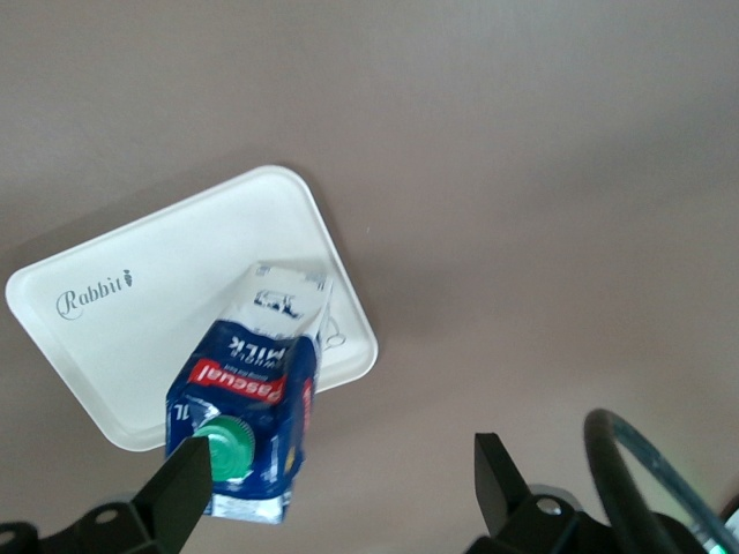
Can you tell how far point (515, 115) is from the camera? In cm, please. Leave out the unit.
36.6
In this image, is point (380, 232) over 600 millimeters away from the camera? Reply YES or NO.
NO
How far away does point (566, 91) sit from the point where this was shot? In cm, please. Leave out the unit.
35.9
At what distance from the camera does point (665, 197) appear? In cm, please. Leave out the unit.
38.9
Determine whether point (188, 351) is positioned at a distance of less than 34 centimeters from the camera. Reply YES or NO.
NO
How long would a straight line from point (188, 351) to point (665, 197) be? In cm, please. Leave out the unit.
46.4
